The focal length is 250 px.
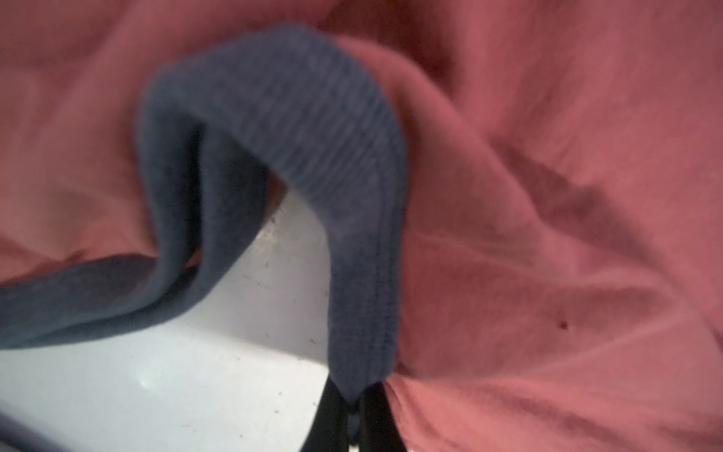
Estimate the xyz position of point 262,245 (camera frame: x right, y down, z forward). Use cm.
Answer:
(-3.0, 0.6, 8.0)

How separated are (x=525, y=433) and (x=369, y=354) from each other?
0.08 meters

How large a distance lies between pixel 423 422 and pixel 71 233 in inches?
5.33

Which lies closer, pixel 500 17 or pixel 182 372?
pixel 500 17

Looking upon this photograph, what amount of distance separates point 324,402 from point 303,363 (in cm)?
3.1

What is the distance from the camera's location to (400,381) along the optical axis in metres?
0.10

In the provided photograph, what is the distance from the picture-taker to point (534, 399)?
9.9 centimetres

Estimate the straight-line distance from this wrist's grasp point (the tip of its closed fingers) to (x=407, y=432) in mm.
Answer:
40

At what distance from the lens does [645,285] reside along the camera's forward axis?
69 mm

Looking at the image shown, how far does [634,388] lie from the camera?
0.09 meters

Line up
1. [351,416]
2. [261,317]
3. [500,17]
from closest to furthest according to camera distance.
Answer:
[500,17]
[351,416]
[261,317]

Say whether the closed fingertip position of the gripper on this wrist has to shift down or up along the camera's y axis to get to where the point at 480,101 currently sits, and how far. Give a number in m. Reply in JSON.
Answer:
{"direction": "up", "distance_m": 0.075}

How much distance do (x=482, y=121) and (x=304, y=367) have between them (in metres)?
0.10

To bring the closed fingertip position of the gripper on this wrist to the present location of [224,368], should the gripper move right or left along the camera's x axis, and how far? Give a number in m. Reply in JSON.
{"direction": "left", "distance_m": 0.051}

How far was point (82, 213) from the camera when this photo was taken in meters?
0.07

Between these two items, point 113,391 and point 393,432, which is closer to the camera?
point 393,432

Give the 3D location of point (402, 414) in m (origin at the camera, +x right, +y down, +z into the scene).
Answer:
(0.019, 0.072, 0.102)

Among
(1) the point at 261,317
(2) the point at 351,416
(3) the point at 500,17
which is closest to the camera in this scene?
(3) the point at 500,17

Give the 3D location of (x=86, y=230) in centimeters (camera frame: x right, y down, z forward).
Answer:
(-7.7, 0.2, 7.2)

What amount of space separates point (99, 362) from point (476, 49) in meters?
0.15

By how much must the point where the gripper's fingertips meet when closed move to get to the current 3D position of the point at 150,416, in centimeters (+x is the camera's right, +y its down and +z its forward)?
(-8.8, 2.6, 1.4)

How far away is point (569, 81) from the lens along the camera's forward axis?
5.3 cm

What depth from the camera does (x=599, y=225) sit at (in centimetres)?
6.4

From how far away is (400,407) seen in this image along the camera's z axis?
101 millimetres

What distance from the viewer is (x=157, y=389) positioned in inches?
4.04

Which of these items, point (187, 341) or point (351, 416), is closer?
point (351, 416)

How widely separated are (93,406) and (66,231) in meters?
0.09
